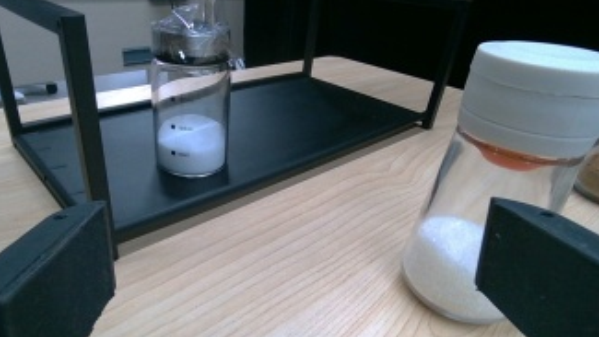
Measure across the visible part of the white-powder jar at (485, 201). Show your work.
True size ≈ 16.5 cm
Endpoints: (432, 308), (563, 46)
Size in the image = √((563 − 432)² + (308 − 46)²) = 293 px
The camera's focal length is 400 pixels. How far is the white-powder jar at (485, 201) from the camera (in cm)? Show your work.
Distance = focal length × true size ÷ size in the image = 400 × 16.5 ÷ 293 = 22.5 cm
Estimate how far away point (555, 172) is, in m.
0.201
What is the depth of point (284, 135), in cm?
46.4
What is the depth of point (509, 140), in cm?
19.7
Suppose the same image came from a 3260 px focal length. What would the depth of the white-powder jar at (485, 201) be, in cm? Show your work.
Distance = focal length × true size ÷ size in the image = 3260 × 16.5 ÷ 293 = 183.6 cm
